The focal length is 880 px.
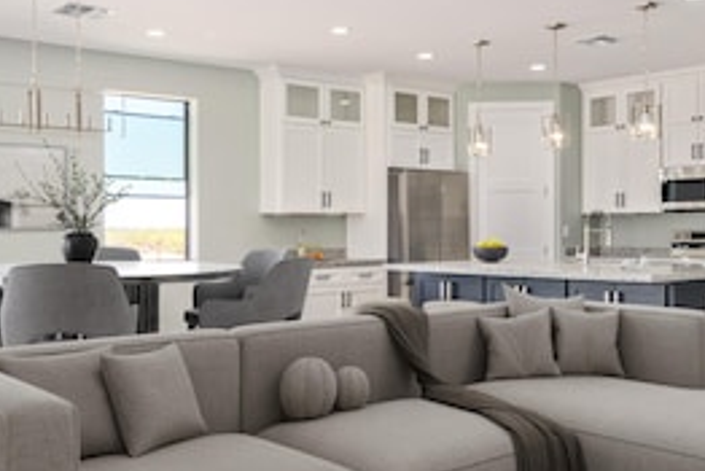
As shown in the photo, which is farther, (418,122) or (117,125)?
(418,122)

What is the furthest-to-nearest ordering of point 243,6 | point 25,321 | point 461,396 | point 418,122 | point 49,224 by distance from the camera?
point 418,122, point 49,224, point 243,6, point 25,321, point 461,396

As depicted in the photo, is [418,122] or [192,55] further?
[418,122]

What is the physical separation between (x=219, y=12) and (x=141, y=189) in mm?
2076

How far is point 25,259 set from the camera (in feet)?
21.7

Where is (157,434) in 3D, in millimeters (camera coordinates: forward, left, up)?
(2575, 563, -574)

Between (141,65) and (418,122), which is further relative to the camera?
(418,122)

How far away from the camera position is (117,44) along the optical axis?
6772mm

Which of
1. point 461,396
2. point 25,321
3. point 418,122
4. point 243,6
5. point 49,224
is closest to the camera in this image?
point 461,396

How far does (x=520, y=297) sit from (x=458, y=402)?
2.97ft

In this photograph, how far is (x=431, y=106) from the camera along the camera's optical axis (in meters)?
8.69

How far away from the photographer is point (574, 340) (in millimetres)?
3781

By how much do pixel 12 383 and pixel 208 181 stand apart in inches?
220

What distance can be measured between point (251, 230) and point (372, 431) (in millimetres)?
5246

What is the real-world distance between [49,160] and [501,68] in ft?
13.0

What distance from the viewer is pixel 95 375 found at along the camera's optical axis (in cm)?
261

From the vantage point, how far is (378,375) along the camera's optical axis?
3.35 metres

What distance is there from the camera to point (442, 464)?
8.48 feet

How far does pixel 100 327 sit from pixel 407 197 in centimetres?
448

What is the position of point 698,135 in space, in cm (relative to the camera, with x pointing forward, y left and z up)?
(779, -308, 89)

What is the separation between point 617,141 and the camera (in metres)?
8.43

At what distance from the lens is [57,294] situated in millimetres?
4132

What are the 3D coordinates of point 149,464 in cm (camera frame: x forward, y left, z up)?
(242, 55, -62)
